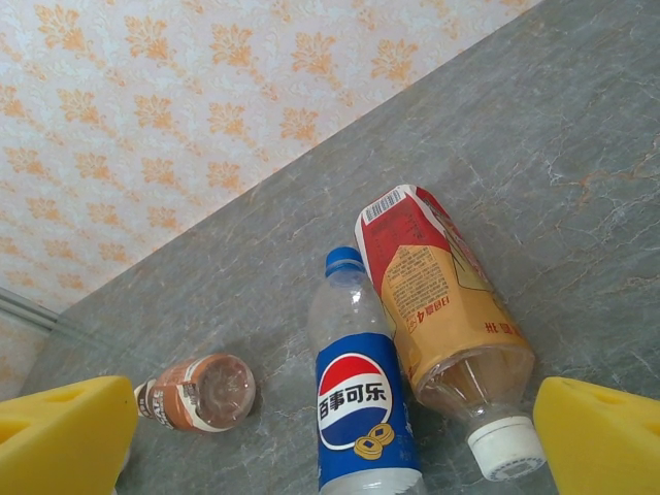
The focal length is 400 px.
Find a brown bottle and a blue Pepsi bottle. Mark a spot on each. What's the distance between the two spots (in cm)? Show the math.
Brown bottle: pixel (197, 394), depth ≈ 29.7 cm
Blue Pepsi bottle: pixel (361, 392), depth ≈ 21.9 cm
Offset in the image plane ≈ 12.0 cm
Depth offset = 29.7 − 21.9 = 7.8 cm
Straight-line distance = √(offset in the image plane² + depth offset²) = √(12.0² + 7.8²) = 14.3 cm
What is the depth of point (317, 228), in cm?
43.6
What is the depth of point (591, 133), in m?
0.292
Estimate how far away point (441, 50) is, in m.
0.463
